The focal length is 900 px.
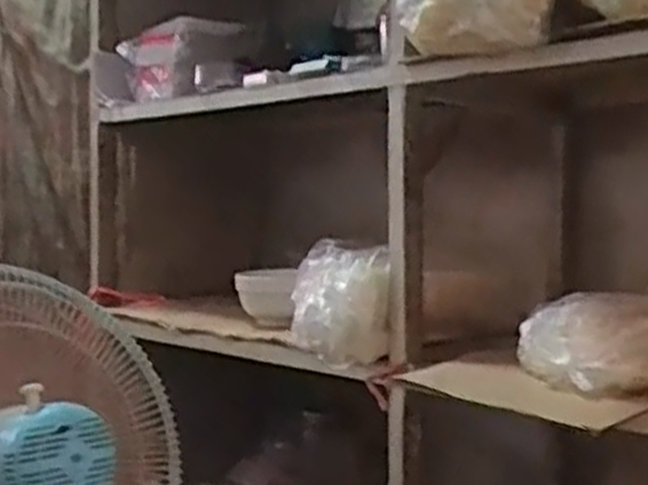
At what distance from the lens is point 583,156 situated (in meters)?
1.412

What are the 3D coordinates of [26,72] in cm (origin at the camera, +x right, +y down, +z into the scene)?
(-77.4, -44.3, 233.0)

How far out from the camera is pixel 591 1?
942 mm

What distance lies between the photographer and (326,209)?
1759 mm

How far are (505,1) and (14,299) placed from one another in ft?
1.961

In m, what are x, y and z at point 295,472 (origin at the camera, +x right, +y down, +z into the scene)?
(-0.051, 0.422, 1.646)

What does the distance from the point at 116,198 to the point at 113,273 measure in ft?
0.667

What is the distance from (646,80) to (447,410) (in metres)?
0.584

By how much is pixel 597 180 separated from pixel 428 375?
0.514m

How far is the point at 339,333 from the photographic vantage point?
3.825 ft

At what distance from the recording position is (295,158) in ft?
5.539

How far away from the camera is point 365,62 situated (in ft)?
4.147

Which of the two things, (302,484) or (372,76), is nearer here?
(372,76)

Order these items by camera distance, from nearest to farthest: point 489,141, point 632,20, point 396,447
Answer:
point 632,20, point 396,447, point 489,141

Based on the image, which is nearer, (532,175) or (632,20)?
(632,20)

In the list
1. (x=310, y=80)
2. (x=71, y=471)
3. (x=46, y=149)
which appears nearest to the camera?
(x=71, y=471)

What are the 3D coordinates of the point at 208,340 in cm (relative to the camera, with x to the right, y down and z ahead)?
(-18.4, 15.7, 143.6)

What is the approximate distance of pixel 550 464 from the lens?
1455 mm

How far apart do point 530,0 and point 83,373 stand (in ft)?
2.044

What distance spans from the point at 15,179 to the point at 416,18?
167.3 centimetres

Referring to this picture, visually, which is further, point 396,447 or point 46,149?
point 46,149

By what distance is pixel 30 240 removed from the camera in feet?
7.707

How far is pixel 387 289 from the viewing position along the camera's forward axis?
45.47 inches
